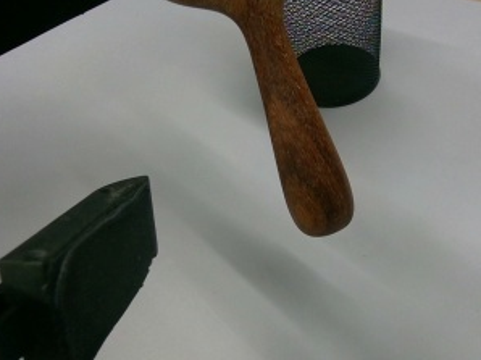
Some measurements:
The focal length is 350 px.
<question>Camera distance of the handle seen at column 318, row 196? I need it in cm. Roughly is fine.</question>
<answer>~15 centimeters</answer>
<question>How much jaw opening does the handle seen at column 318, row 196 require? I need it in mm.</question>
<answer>~23 millimeters</answer>
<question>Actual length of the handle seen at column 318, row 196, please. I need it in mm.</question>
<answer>~97 millimeters</answer>
